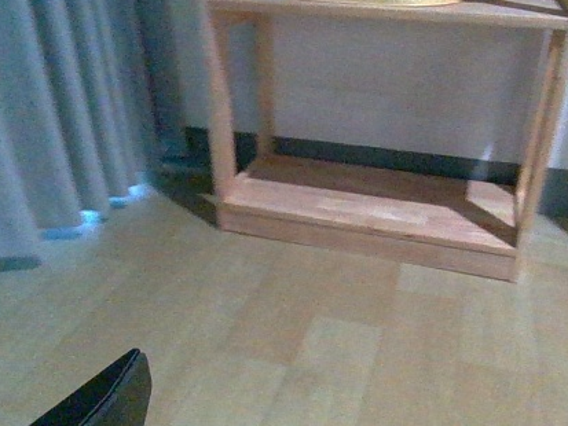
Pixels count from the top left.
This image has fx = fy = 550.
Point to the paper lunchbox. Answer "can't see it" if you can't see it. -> can't see it
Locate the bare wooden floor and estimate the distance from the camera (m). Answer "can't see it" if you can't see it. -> (359, 377), 0.80 meters
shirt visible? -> nope
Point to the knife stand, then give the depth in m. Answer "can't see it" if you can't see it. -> can't see it
